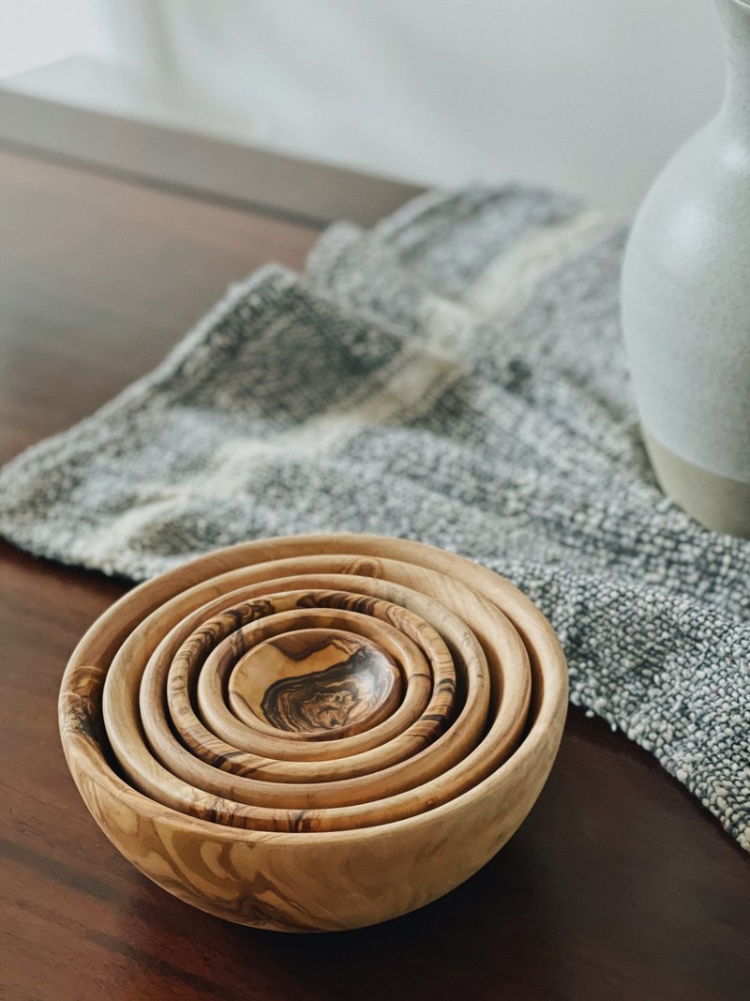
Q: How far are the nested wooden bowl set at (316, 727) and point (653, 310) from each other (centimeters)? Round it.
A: 27
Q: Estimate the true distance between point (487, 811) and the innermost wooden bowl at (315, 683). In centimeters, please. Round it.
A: 10
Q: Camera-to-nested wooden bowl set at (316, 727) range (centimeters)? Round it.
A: 60
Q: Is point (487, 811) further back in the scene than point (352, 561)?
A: No
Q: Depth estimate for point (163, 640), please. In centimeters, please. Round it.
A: 62
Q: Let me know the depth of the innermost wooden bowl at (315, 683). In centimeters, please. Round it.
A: 61
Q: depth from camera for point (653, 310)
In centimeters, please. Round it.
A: 77
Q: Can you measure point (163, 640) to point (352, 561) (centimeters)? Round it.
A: 8
